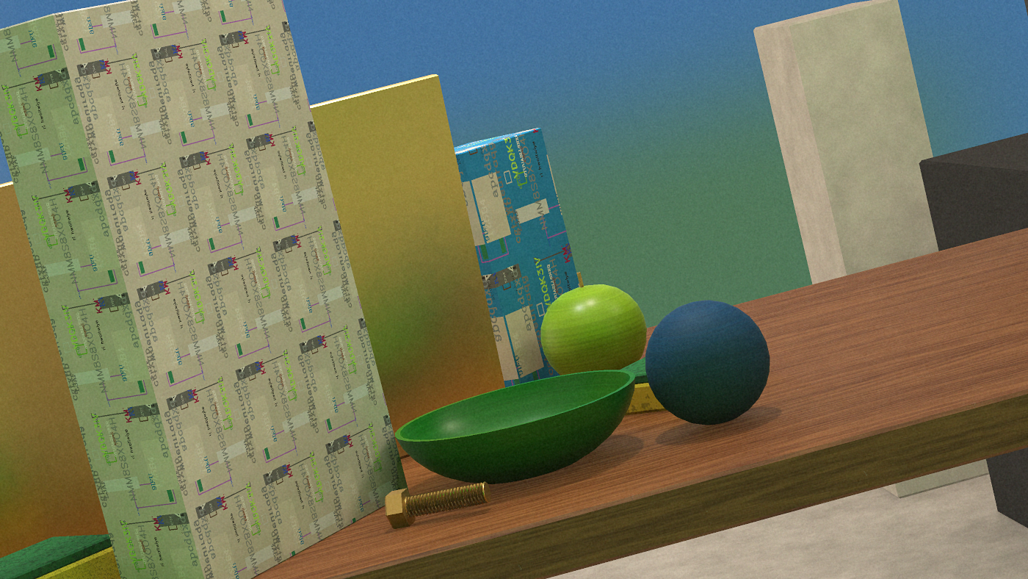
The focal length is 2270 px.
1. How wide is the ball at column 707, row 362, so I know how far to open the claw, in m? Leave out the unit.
0.07
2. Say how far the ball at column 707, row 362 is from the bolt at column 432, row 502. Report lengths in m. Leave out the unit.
0.17
